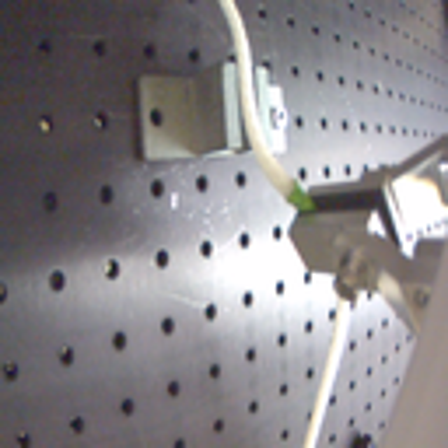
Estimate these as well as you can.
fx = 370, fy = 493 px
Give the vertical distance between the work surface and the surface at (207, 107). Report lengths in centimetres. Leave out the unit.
1.5
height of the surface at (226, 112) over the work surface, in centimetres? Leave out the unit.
2.9
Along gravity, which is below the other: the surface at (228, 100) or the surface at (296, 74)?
surface at (296, 74)
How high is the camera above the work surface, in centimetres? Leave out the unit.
15.8
